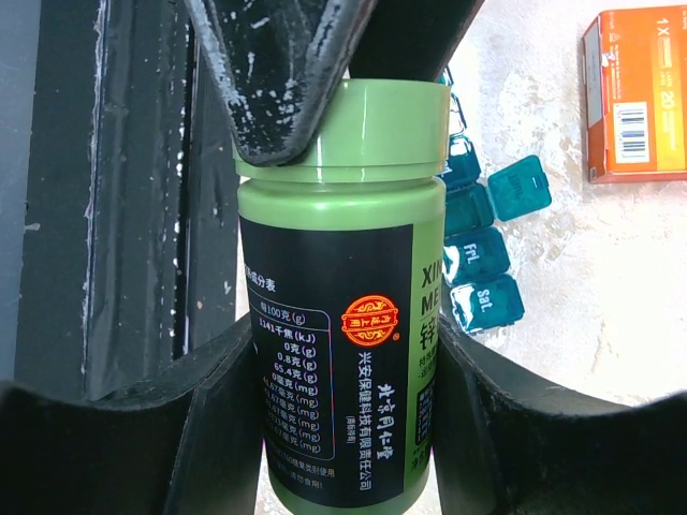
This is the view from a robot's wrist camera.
Distance of the green bottle located at x=333, y=322 from the lens? -> Around 8.8 centimetres
Which is nearer to us in this shot, the point at x=8, y=250 or the point at x=337, y=91? -> The point at x=337, y=91
From this vantage point, how far off is the cap located at x=392, y=123? -> Around 7.8 centimetres
What distance separates the point at x=572, y=163 from the camera? -> Around 26.8 centimetres
closer one? the point at x=31, y=121 / the point at x=290, y=159 -> The point at x=290, y=159
For my depth test, please say which of the point at x=253, y=239 and the point at x=87, y=200 is the farther object. -> The point at x=87, y=200
What is the direct line distance between the cap located at x=392, y=123 and the green bottle located at x=333, y=322? -> Around 4.1 centimetres
